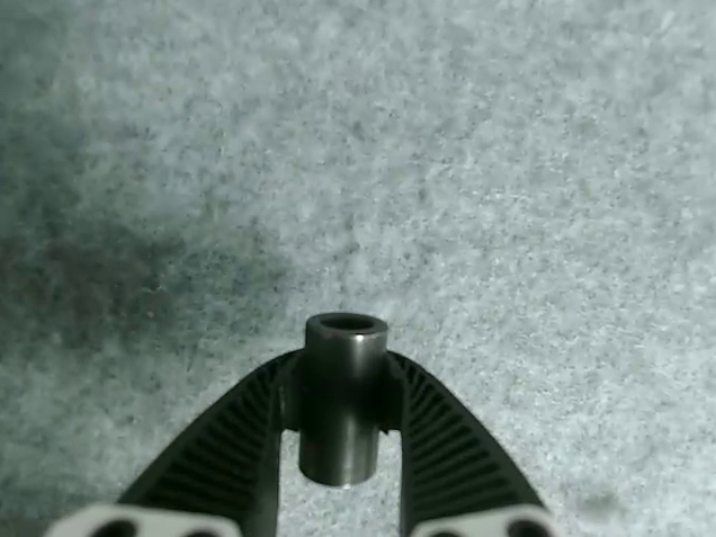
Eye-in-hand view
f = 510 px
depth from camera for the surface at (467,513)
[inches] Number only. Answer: 3.1
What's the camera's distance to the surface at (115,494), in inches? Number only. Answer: 6.1
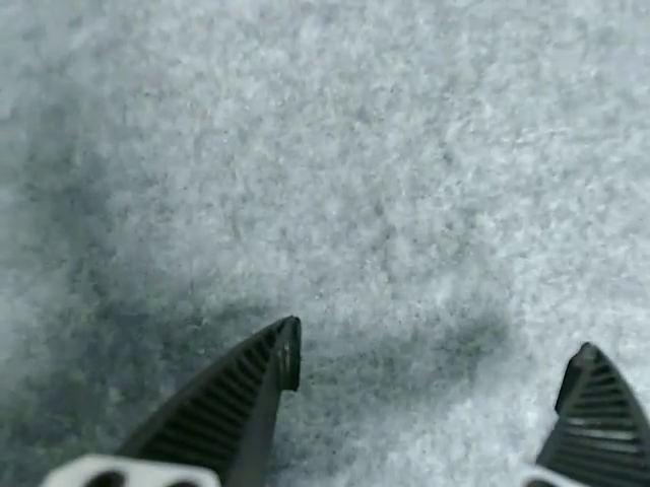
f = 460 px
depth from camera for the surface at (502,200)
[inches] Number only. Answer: 5.5
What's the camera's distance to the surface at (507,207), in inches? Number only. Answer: 5.5
